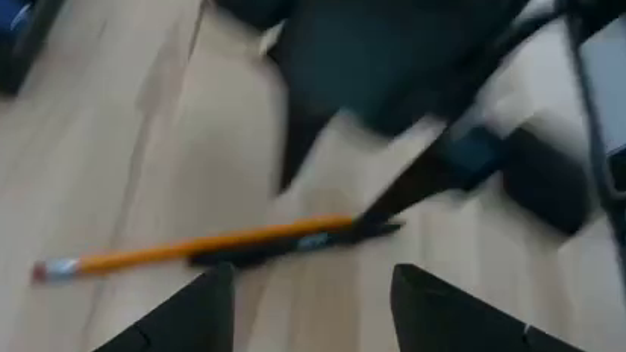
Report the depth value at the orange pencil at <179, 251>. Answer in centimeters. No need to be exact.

It's 25 cm away.

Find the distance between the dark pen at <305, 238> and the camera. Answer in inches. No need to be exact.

The camera is 11 in from the dark pen at <305, 238>.

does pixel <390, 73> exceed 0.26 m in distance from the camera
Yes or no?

no

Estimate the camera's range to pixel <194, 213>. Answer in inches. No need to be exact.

The depth is 10 in.

